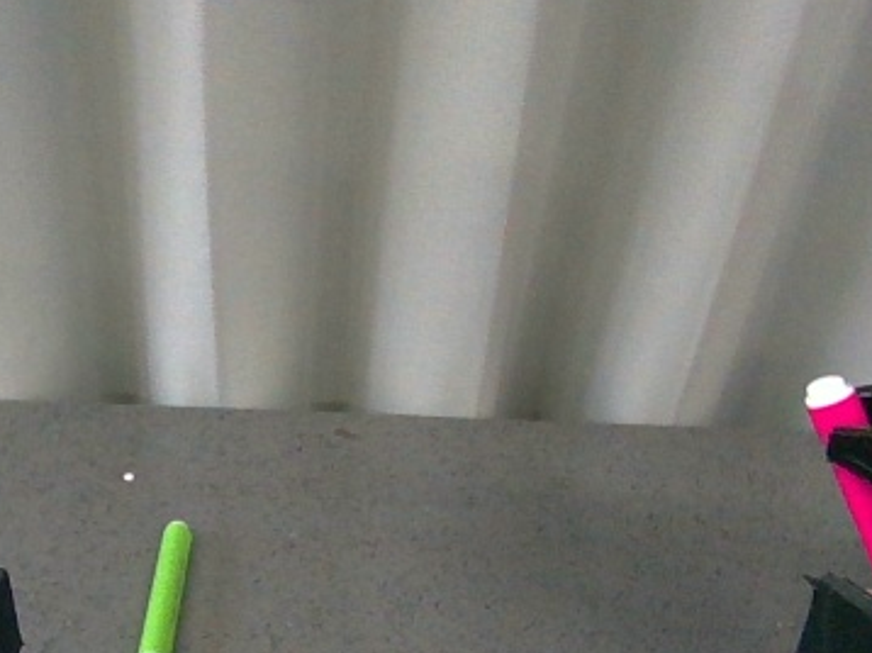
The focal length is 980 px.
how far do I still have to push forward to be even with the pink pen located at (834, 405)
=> The pink pen located at (834, 405) is 132 mm ahead.
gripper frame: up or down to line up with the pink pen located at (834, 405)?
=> In the gripper's own frame, the vertical direction toward the pink pen located at (834, 405) is down.
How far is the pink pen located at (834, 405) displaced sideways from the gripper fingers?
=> Around 122 mm right.
